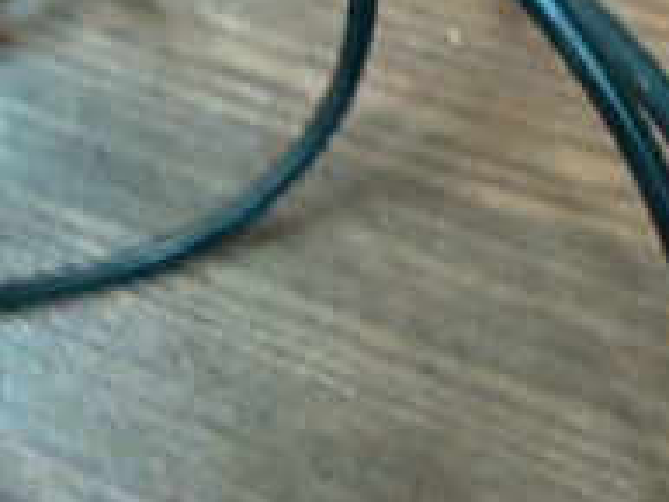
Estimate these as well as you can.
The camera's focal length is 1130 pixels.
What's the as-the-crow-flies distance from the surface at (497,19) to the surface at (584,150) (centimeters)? It's about 2.1 centimeters.
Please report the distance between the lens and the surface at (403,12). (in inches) Its depth is about 5.9 inches.
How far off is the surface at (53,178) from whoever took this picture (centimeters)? 15.1 centimeters from the camera.
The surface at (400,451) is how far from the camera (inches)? Approximately 5.4 inches.
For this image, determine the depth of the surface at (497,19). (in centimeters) 14.9 centimeters, roughly.
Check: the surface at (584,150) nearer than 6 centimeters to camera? no
